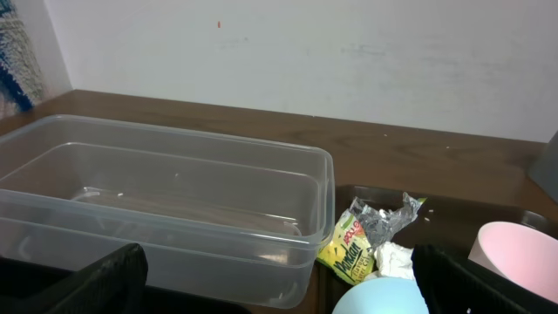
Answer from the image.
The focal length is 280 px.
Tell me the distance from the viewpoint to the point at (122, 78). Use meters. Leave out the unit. 0.626
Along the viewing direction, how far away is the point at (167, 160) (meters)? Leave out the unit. 0.320
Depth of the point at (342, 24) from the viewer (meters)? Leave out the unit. 0.520
